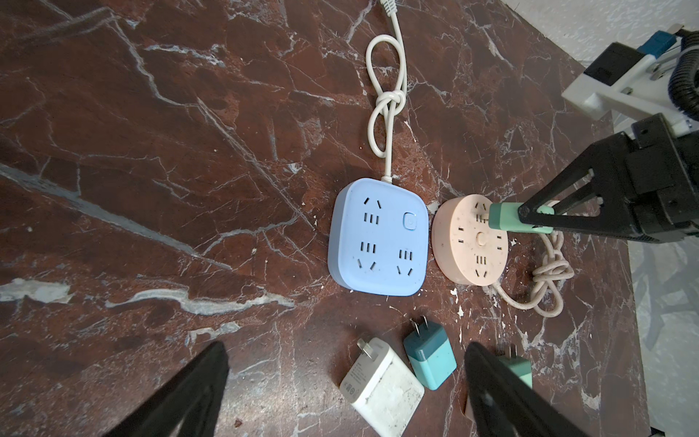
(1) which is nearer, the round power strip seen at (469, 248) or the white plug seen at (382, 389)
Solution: white plug
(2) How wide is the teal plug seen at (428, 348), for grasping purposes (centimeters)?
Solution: 4.5
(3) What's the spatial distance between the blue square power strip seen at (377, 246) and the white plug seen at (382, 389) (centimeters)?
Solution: 11.3
